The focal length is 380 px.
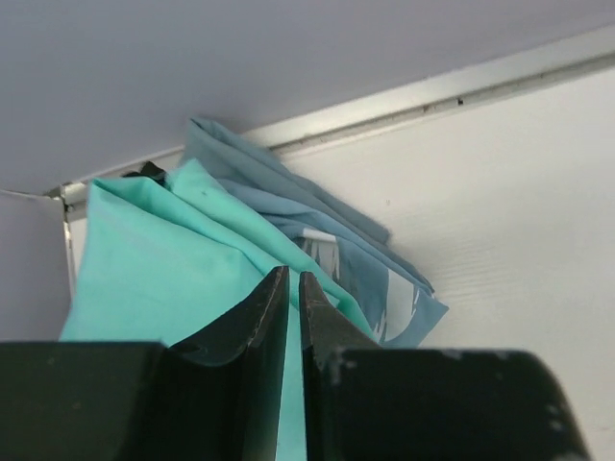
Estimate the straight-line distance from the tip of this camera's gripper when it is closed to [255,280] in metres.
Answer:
0.073

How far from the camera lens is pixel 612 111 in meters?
0.255

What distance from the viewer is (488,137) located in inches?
10.87

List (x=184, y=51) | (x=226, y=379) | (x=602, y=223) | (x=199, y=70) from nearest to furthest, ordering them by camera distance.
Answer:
(x=226, y=379), (x=184, y=51), (x=199, y=70), (x=602, y=223)

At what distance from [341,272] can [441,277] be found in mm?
79

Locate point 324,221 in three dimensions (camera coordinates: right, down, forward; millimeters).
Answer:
(13, -9, 262)

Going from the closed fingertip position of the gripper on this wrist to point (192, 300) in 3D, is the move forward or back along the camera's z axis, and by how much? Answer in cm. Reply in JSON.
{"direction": "forward", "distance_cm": 8.4}

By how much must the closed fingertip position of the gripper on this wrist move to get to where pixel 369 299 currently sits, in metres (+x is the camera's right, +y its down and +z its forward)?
(0.046, 0.024, 0.095)

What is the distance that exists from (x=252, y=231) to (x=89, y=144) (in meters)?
0.181

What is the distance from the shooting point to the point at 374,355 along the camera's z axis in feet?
0.107

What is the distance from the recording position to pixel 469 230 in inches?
10.84

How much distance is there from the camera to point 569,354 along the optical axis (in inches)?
9.92

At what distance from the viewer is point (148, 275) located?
0.237 metres

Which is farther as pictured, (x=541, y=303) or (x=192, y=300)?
(x=541, y=303)

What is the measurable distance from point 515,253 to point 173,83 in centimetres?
25.8

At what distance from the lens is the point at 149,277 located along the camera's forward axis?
237 millimetres

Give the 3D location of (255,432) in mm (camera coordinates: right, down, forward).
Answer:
(-11, 41, 78)

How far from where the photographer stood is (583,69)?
26.3 centimetres

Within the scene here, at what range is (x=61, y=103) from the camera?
0.238 m

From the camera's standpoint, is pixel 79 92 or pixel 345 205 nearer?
pixel 79 92

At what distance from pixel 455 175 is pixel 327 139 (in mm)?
106

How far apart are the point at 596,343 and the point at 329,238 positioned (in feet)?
0.626

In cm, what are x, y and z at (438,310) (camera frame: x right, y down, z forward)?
(8.4, 4.8, 23.8)

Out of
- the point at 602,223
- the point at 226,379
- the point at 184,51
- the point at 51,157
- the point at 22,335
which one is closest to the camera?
the point at 226,379

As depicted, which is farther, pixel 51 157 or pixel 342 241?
pixel 51 157

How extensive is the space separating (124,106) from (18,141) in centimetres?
9.7

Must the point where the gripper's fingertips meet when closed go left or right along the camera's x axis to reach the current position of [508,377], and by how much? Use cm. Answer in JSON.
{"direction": "right", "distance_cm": 2.2}
